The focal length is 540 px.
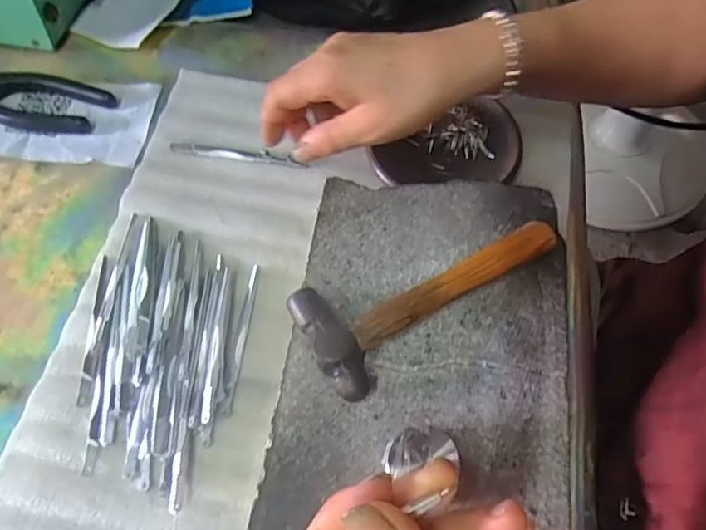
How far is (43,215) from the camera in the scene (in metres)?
0.404

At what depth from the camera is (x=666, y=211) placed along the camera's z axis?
0.991m

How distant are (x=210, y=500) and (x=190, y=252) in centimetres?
16.4

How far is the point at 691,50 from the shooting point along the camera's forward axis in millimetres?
316

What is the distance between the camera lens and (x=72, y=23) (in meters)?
0.485

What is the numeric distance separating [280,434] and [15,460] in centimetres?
16.9

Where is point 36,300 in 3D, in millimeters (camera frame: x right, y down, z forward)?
(-218, 24, 374)

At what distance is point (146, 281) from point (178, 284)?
0.070ft

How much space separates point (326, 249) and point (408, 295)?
60mm

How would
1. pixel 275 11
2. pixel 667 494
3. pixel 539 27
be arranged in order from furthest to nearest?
pixel 275 11 > pixel 539 27 > pixel 667 494

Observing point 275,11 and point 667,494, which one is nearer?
point 667,494

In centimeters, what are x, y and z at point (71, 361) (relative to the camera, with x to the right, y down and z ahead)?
(-17.9, 6.1, 34.5)

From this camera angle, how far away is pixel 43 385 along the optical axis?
34.0 centimetres

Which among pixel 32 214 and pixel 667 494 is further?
pixel 32 214

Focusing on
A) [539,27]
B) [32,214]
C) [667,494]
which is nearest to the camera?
[667,494]

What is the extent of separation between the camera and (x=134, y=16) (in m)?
0.509

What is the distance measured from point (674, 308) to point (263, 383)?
289 mm

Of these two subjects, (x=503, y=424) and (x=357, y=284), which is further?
(x=357, y=284)

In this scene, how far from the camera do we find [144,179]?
0.411m

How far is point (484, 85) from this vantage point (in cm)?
31.0

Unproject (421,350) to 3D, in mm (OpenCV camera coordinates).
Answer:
(37, 46, 296)

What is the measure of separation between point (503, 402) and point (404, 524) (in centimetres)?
13.3

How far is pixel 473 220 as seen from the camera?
334mm
